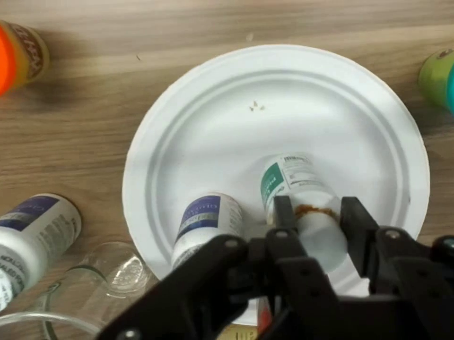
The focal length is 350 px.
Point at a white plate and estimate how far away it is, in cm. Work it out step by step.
Pixel: (282, 127)
Opposite edges: (123, 176), (417, 128)
Apparent size = sqrt((417 - 123)^2 + (176 - 128)^2) = 298 px
True size ≈ 20.2 cm
Depth = focal length * true size / apparent size = 350 * 20.2 / 298 = 23.7 cm
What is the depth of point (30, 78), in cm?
21.4
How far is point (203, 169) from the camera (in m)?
0.259
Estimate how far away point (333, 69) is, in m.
0.220
